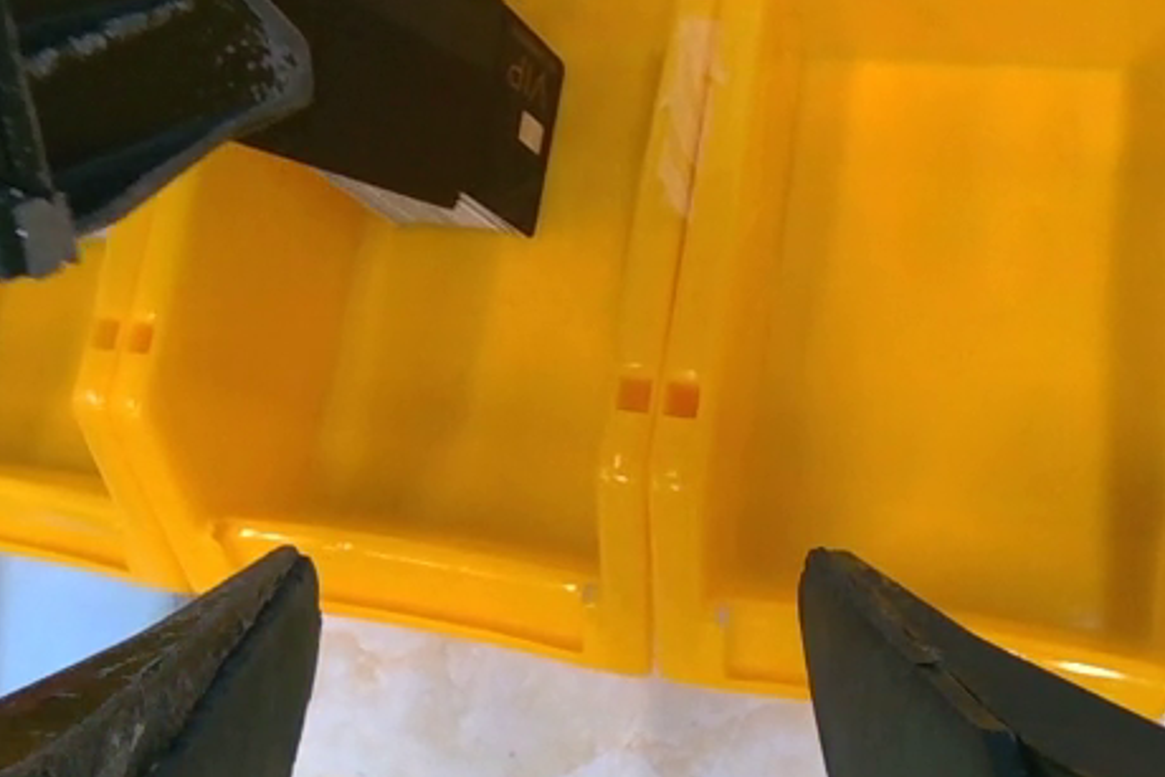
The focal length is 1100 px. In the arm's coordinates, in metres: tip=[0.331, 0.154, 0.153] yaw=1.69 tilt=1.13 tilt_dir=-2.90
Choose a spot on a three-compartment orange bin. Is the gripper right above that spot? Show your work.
Three-compartment orange bin: at (918, 315)
Going straight down, the gripper lands at: (667, 614)
Gap right in the picture ≈ 0.059 m
Gap up in the picture ≈ 0.078 m
Picture right, in the arm's axes = (cos(yaw), sin(yaw)) = (cos(1.69), sin(1.69)) = (-0.119, 0.993)
Picture up, in the arm's axes = (-sin(yaw), cos(yaw)) = (-0.993, -0.119)
Move = gap right × picture right + gap up × picture up = 0.059 × (-0.119, 0.993) + 0.078 × (-0.993, -0.119) = (-0.084, 0.049) m
Goal = tip + move = (0.331, 0.154) + (-0.084, 0.049) = (0.247, 0.203) m
Distance to move = √((-0.084)² + 0.049²) = 0.097 m
Lined up (within 0.02 m)? 0.097 ≥ 0.02, so no
